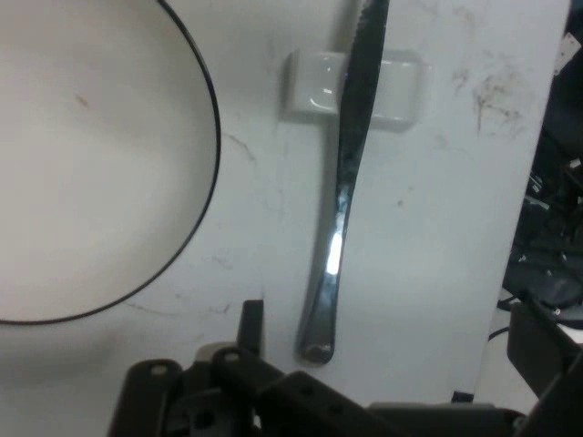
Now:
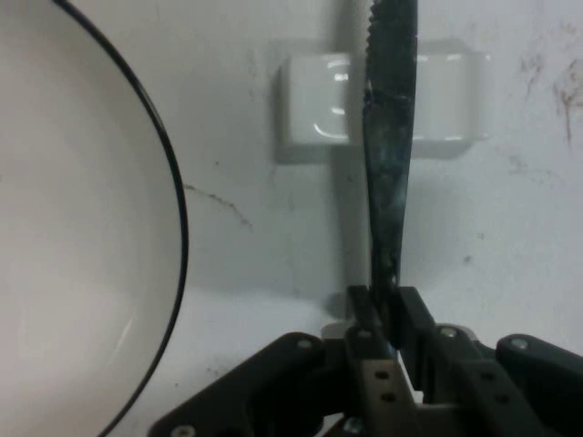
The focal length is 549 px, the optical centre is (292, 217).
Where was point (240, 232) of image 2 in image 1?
[249, 165]
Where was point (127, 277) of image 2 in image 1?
[169, 186]
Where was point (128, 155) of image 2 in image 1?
[180, 102]
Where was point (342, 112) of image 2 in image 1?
[329, 92]
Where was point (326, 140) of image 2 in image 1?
[317, 109]
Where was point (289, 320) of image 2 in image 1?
[275, 230]
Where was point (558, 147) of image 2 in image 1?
[470, 134]
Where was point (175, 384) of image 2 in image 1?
[192, 264]
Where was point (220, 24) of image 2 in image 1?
[253, 18]
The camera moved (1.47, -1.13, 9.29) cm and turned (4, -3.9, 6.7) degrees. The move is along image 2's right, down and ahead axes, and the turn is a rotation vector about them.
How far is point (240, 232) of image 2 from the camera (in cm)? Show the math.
Match in image 1: (249, 165)
Lens distortion: small
Corrected for the turn = (249, 165) rotated by (-4, 3.9, -6.7) degrees = (283, 207)
Shift in x = 283 - 240 = 43 px
Pixels from centre = 283 - 292 = -9 px
Depth = (focal length × move right - pixels from centre × move ahead) / shift = (549 × 1.47 - (-9) × 9.29) / 43 = (807.03 - (-83.61)) / 43 = 890.64 / 43 = 20.7 cm
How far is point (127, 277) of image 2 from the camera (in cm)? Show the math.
Match in image 1: (169, 186)
Lens distortion: small
Corrected for the turn = (169, 186) rotated by (-4, 3.9, -6.7) degrees = (207, 237)
Shift in x = 207 - 127 = 80 px
Pixels from centre = 207 - 292 = -85 px
Depth = (focal length × move right - pixels from centre × move ahead) / shift = (549 × 1.47 - (-85) × 9.29) / 80 = (807.03 - (-789.65)) / 80 = 1596.68 / 80 = 20.0 cm
